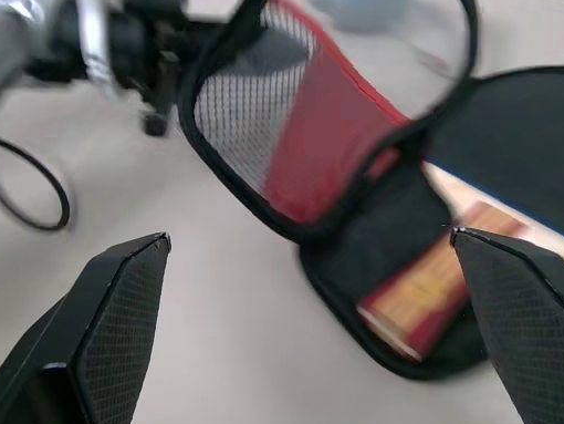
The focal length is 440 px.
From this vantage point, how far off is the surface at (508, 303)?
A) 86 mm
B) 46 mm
A
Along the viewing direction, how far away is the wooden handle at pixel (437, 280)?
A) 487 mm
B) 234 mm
B
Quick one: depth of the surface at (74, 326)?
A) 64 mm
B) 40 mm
A
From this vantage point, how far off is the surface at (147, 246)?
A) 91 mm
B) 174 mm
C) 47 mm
A
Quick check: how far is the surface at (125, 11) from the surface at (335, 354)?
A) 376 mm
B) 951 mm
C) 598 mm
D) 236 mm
D
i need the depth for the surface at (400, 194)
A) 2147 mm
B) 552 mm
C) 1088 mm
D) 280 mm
D
